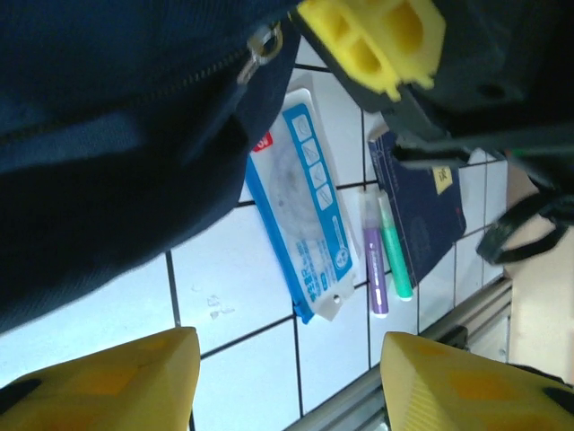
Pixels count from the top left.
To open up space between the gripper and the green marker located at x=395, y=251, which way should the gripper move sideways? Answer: Left
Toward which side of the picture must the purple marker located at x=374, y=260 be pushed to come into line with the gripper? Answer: Left
